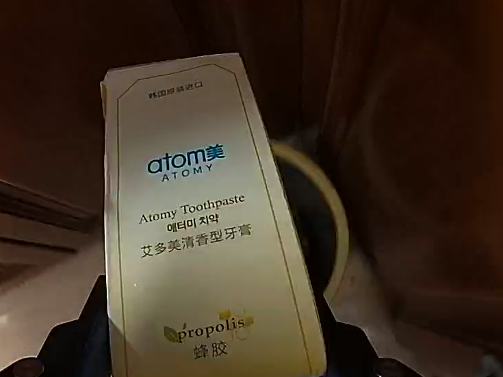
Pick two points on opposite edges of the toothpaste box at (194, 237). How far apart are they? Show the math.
Real size ≈ 4.8 cm
Edges: (105, 250), (294, 223)
Size in the image = √((294 - 105)² + (250 - 223)²) = 191 px
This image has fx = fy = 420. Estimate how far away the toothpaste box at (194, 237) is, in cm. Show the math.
Depth = focal length · real size / size in the image = 420 · 4.8 / 191 = 10.6 cm
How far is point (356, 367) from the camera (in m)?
0.077
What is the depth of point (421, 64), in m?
0.214
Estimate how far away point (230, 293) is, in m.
0.094
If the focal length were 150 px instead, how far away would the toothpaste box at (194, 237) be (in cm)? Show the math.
Depth = focal length · real size / size in the image = 150 · 4.8 / 191 = 3.8 cm
